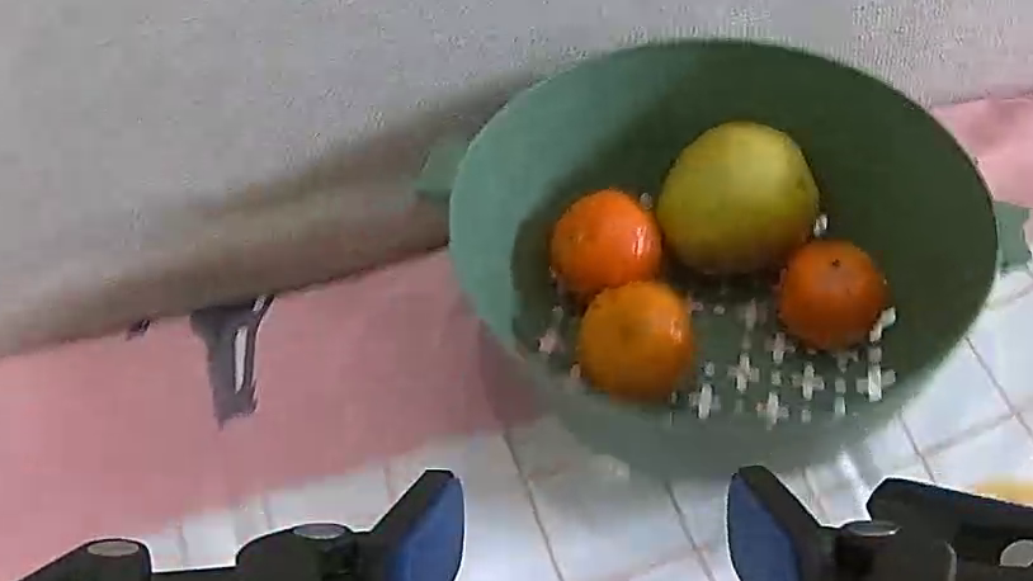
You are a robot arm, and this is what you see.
The green pear at column 740, row 199 — how wide is it in reality?
Answer: 0.064 meters.
How far away does the green bowl at column 902, row 193 sit from the point where this was shot?
Answer: 0.366 meters.
Estimate the true distance between the green pear at column 740, row 199 and the green bowl at column 902, row 193.
Answer: 0.067 meters.
